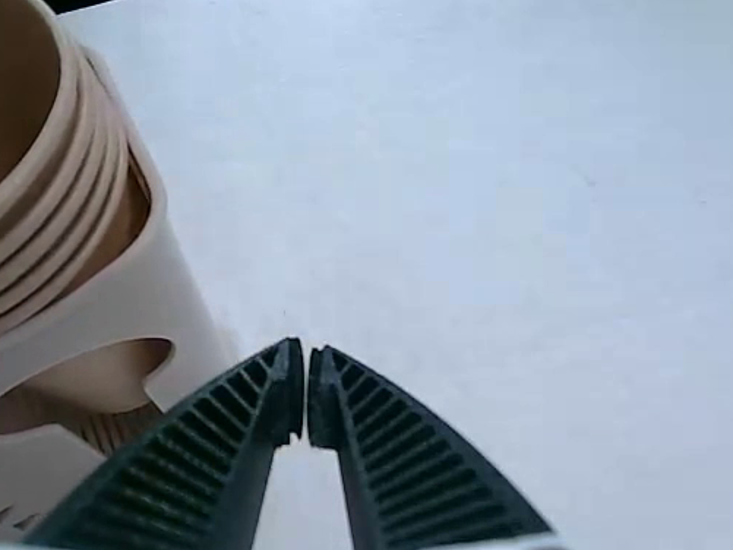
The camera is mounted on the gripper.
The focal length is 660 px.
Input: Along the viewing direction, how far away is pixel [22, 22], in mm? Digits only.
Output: 129
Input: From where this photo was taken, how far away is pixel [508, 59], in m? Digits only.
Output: 0.376
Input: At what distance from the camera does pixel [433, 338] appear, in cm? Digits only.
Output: 29.3
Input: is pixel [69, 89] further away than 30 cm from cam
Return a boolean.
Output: False
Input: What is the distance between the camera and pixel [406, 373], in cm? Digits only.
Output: 28.5
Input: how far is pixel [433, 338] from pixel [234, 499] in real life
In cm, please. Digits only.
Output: 20.1
